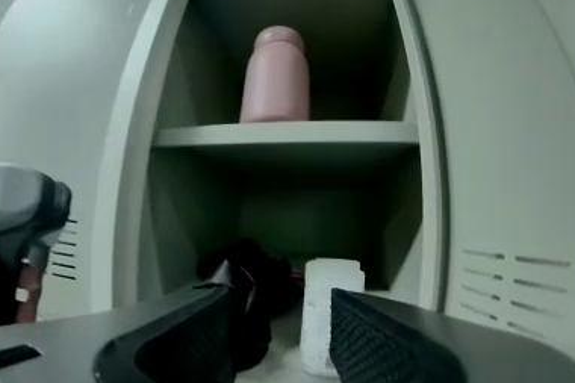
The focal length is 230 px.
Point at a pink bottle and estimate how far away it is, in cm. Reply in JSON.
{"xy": [279, 82], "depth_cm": 22.8}
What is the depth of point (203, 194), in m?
0.379
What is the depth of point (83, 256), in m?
0.170
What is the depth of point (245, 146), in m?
0.233
